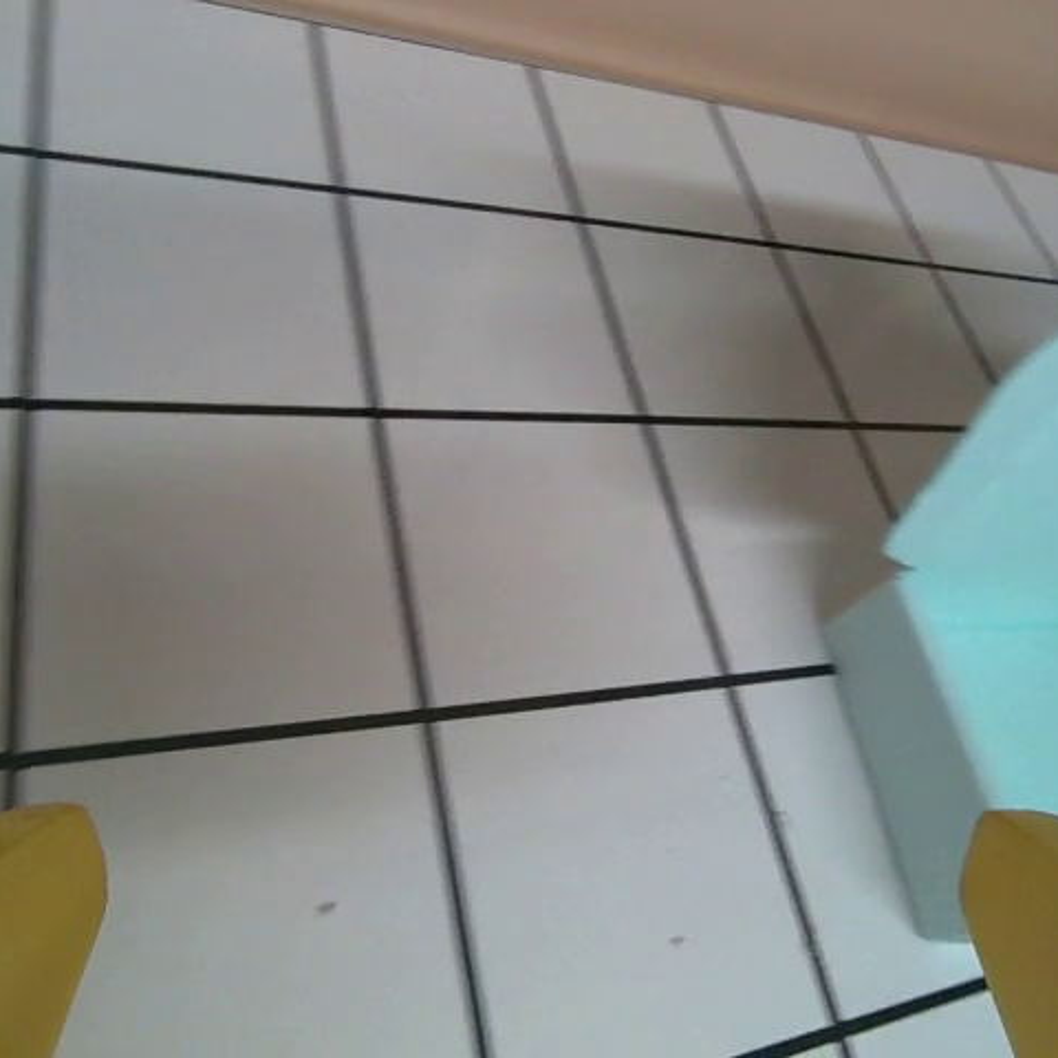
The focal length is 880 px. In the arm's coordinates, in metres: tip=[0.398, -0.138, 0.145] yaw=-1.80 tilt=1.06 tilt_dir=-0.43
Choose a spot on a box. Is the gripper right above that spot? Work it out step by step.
Box: pixel (1054, 662)
Where the gripper would land: (326, 973)
Error right in the picture ≈ 0.263 m
Error up in the picture ≈ 0.116 m
Picture right, in the arm's axes = (cos(yaw), sin(yaw)) = (cos(-1.80), sin(-1.80)) = (-0.227, -0.974)
Picture up, in the arm's axes = (-sin(yaw), cos(yaw)) = (0.974, -0.227)
Move = error right × picture right + error up × picture up = 0.263 × (-0.227, -0.974) + 0.116 × (0.974, -0.227) = (0.053, -0.282) m
New position = tip + move = (0.398, -0.138) + (0.053, -0.282) = (0.451, -0.420) m
Length of the move = √(0.053² + (-0.282)²) = 0.287 m
Lined up (within 0.02 m)? 0.287 ≥ 0.02, so no
